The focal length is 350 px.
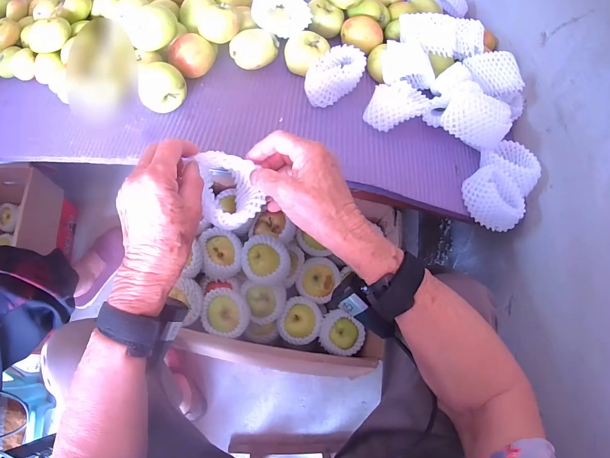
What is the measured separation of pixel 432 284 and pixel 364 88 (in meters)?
0.30

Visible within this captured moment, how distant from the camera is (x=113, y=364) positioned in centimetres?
22.9

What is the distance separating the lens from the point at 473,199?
39.7cm

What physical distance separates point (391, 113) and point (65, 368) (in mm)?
457

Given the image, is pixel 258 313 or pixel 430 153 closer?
pixel 430 153

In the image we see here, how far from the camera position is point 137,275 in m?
0.25

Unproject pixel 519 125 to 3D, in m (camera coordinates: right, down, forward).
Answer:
(0.350, -0.169, 0.466)

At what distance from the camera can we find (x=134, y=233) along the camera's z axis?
0.835ft

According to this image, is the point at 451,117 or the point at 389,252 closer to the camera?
the point at 389,252

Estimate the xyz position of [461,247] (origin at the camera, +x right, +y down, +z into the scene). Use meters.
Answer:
(0.307, 0.028, 0.631)

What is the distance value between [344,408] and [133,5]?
85.8 centimetres

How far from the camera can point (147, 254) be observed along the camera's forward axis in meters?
0.25

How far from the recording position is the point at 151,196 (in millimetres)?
249

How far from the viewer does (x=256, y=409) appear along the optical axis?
67.6 cm

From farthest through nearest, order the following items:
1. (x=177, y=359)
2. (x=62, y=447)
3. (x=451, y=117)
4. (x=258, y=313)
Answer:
(x=177, y=359) > (x=258, y=313) > (x=451, y=117) > (x=62, y=447)

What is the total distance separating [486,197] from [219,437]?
67.5cm

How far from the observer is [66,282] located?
0.54m

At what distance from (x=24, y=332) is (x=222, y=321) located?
1.110ft

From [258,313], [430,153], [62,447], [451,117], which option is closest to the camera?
[62,447]

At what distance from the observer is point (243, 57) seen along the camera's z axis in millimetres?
424

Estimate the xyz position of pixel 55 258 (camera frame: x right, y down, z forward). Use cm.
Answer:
(-46.0, 4.7, 52.7)

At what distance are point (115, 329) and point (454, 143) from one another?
46.7cm

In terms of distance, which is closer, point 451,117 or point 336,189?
point 336,189
